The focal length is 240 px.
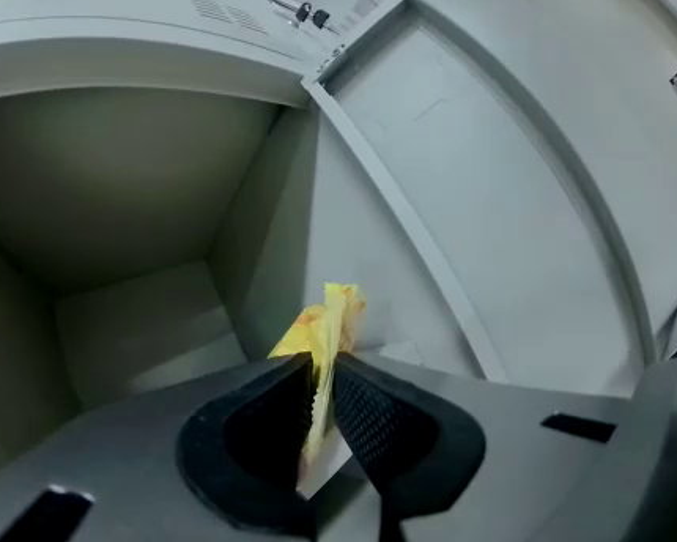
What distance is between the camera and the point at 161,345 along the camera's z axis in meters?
0.339

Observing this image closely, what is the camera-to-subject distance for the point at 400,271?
16.5cm

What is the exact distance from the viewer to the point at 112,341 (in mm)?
287

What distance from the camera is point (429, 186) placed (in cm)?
13.3

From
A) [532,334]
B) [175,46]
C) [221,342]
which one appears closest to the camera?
[175,46]

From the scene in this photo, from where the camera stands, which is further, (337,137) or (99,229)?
(99,229)

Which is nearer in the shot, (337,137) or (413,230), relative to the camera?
(413,230)

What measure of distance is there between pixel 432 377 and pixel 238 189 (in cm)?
29.1

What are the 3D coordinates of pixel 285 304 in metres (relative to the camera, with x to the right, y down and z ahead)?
(-0.062, 0.041, 0.280)

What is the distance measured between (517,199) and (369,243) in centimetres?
10.1

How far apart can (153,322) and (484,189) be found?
0.474 meters

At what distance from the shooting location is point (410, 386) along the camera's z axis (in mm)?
72

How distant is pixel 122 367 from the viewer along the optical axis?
285 millimetres

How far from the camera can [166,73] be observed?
0.265 feet

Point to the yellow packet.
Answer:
(332, 319)

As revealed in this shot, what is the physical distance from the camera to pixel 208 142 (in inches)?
6.82

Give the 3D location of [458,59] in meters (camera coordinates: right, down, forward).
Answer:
(0.075, -0.122, 0.101)

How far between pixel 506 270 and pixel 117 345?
0.493 m
